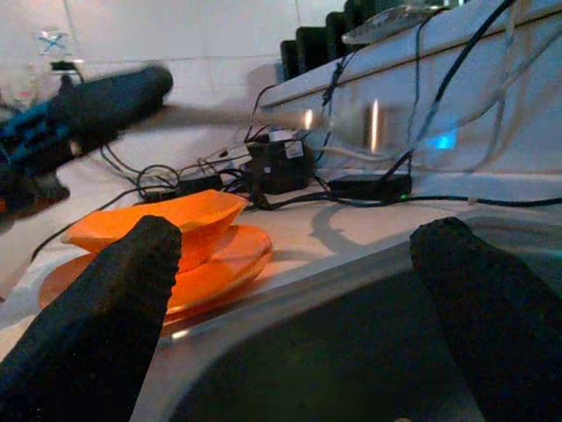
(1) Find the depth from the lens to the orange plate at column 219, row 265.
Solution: Approx. 35.3 centimetres.
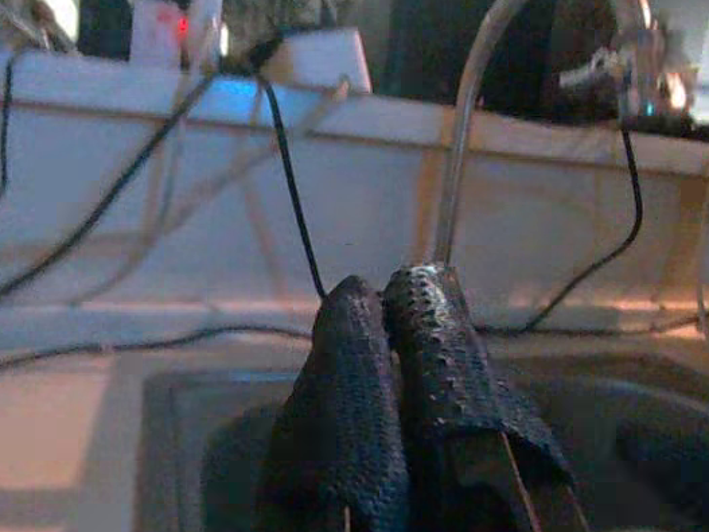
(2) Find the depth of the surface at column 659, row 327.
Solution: Approx. 69.3 centimetres.
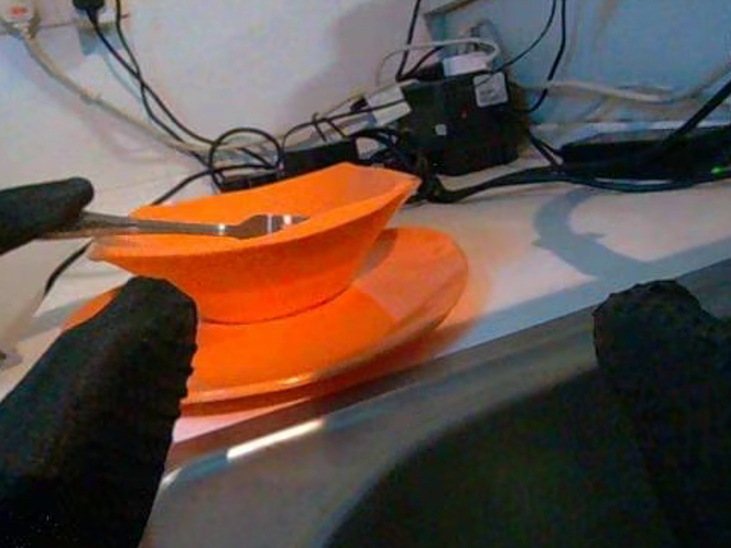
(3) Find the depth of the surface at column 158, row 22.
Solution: Approx. 74.1 centimetres.
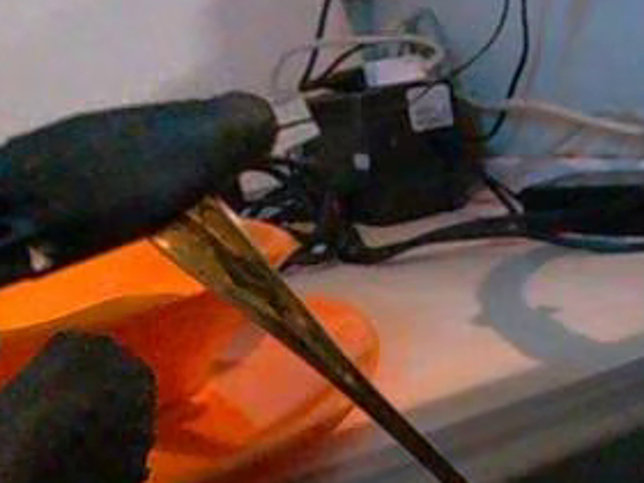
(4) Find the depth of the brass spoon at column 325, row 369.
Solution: Approx. 22.3 centimetres.
